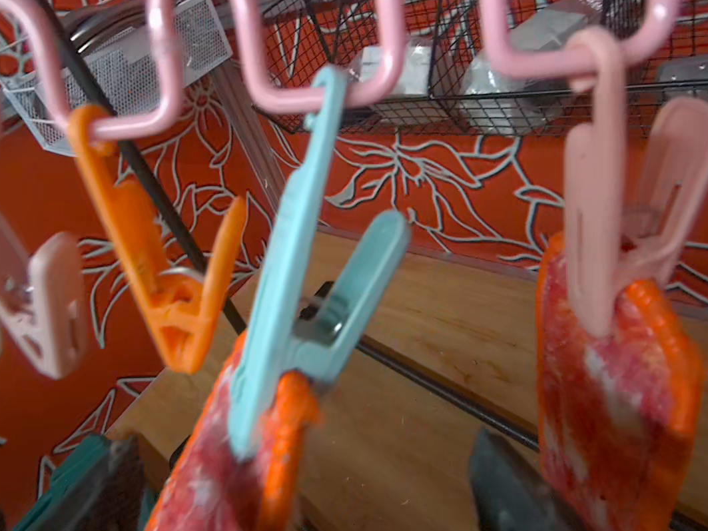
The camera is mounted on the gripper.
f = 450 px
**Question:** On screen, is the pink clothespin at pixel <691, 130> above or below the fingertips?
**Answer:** above

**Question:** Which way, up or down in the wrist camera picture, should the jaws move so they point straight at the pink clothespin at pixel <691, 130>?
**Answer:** up

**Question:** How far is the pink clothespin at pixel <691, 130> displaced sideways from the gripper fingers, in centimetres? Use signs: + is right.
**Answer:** 11.0

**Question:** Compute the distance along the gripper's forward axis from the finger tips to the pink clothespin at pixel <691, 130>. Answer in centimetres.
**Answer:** 6.2

